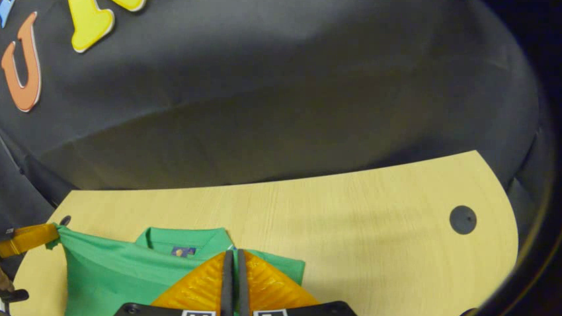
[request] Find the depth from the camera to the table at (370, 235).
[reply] About 247 mm.
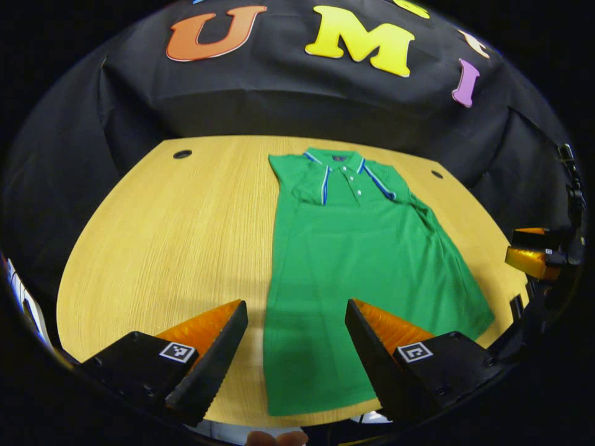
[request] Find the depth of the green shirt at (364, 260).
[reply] About 245 mm.
